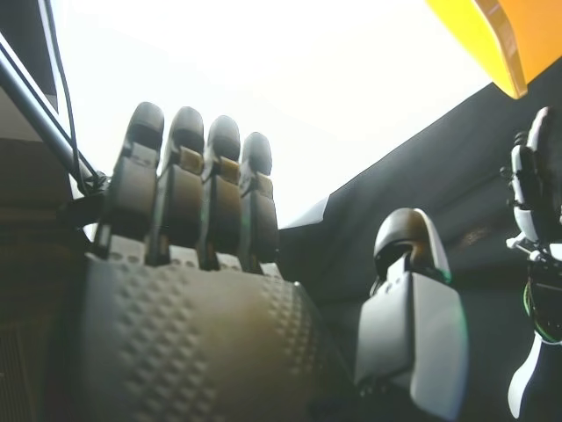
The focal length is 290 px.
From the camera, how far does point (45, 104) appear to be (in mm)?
273

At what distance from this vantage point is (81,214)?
285 millimetres
